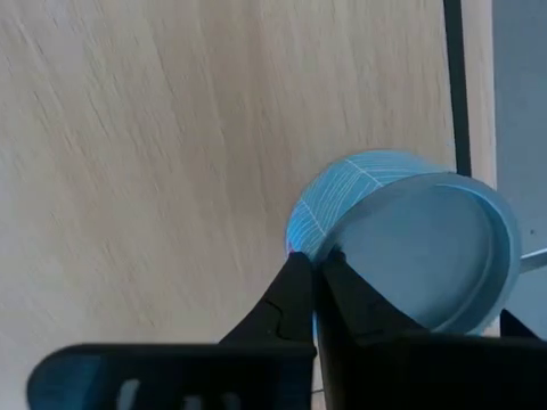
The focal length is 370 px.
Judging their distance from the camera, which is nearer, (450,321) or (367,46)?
(367,46)

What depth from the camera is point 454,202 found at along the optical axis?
121 mm

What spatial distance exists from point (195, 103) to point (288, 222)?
0.049 meters

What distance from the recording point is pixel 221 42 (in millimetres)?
103

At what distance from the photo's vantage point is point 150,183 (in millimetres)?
115

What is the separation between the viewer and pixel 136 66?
102mm

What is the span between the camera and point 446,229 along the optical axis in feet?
0.410

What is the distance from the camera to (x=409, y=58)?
0.114 meters

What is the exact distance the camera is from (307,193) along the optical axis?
0.402ft

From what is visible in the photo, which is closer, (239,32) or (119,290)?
(239,32)

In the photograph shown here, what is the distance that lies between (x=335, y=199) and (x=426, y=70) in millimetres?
52

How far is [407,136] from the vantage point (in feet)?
0.406

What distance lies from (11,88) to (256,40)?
0.068 metres

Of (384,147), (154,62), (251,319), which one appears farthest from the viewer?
(384,147)

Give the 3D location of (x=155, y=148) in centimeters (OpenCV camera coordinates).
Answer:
(-3.6, -1.7, 11.1)

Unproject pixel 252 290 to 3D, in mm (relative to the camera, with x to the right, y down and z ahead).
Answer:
(-8, 32, 135)

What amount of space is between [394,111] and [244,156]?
5.1 centimetres

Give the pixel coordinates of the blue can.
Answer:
[418, 251]
